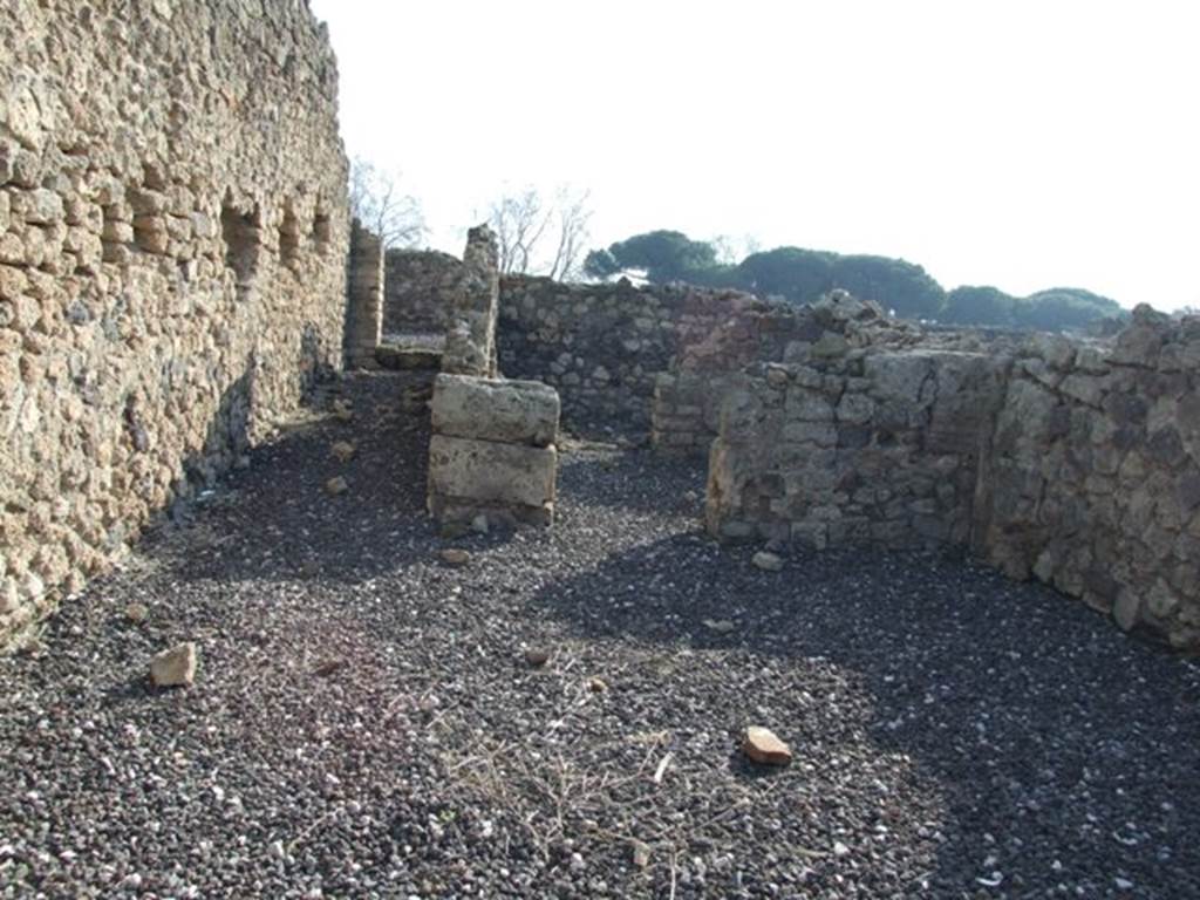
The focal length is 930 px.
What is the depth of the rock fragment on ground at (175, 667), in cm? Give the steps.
Edge pixels: (149, 665), (196, 665)
Real size ≈ 19.0 cm
Size in pixels = 196 − 149 = 47 px
Depth = focal length × real size ÷ size in pixels = 930 × 19.0 ÷ 47 = 376.0 cm
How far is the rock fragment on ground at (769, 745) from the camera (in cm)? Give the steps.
Edge pixels: (742, 746), (789, 746)
Real size ≈ 18.1 cm
Size in pixels = 789 − 742 = 47 px
Depth = focal length × real size ÷ size in pixels = 930 × 18.1 ÷ 47 = 358.1 cm
